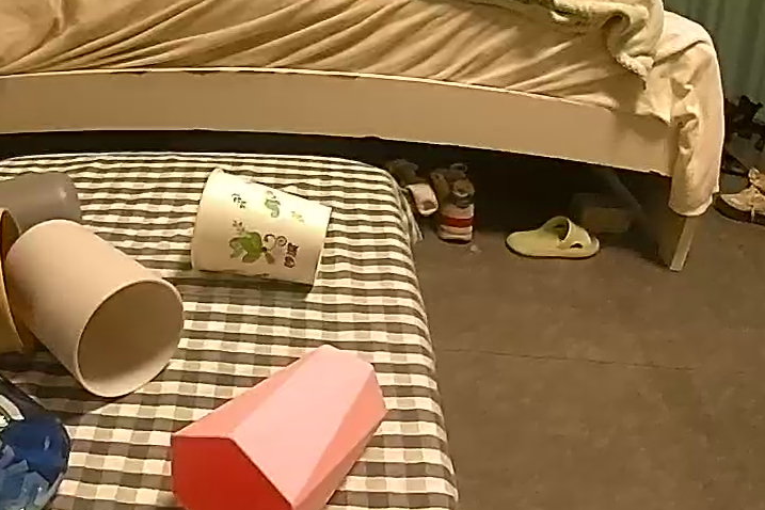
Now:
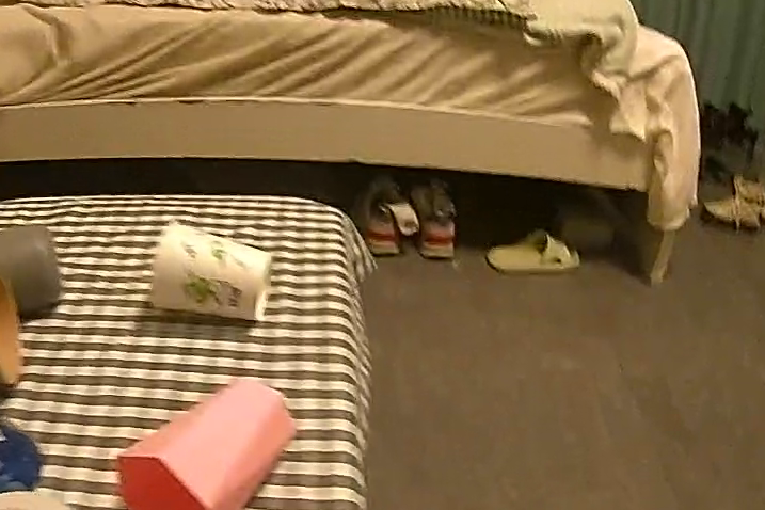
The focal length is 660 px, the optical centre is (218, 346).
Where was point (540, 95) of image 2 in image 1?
[564, 74]
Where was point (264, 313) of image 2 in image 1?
[319, 277]
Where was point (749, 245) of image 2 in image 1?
[763, 237]
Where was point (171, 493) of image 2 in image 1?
[242, 484]
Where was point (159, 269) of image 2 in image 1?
[201, 223]
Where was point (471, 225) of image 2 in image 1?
[488, 209]
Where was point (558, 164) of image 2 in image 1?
[582, 146]
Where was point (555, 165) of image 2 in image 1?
[578, 147]
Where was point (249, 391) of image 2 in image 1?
[333, 359]
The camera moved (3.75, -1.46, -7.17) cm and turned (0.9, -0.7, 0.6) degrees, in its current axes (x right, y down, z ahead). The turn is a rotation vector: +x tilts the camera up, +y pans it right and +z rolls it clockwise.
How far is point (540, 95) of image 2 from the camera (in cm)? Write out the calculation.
In image 1: (564, 74)
Lens distortion: too large to triangulate
Estimated depth ≈ 118.5 cm
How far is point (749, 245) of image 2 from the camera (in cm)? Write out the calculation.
In image 1: (763, 237)
Lens distortion: too large to triangulate
Estimated depth ≈ 153.2 cm
